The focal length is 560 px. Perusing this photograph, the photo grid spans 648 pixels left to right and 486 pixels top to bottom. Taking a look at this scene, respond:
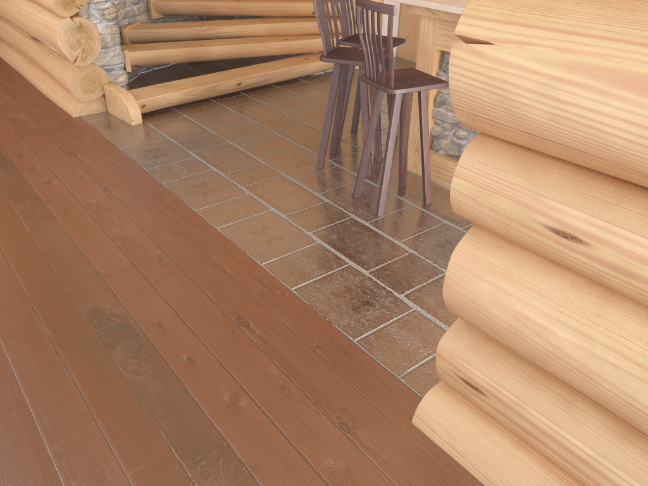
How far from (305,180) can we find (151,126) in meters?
1.81

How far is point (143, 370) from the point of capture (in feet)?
8.23

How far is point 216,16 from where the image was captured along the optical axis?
709 centimetres

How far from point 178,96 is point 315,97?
1423mm

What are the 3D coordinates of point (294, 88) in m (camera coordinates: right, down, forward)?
(-0.32, -1.70, 6.20)

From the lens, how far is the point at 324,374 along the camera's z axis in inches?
98.6

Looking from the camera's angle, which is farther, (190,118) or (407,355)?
(190,118)

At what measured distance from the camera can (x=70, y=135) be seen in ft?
16.1

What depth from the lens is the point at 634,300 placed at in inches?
61.1

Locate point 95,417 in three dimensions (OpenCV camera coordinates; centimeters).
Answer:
(-93, 71, 228)

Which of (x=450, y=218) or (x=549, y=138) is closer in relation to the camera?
(x=549, y=138)

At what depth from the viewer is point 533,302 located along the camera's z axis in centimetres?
171

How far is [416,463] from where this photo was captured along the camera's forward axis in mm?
2117

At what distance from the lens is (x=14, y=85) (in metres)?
6.15

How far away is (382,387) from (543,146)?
1301mm

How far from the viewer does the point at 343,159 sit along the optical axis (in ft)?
14.9

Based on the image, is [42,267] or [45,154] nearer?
[42,267]

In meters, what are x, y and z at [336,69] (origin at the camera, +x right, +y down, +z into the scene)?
(0.09, -1.24, 4.01)

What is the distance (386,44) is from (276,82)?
2346 millimetres

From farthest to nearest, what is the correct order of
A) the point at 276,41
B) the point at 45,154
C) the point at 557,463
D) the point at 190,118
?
the point at 276,41
the point at 190,118
the point at 45,154
the point at 557,463

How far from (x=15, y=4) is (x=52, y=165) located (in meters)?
2.74

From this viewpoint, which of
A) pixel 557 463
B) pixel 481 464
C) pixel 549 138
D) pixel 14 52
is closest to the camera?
pixel 549 138

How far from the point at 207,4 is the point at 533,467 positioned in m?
6.09
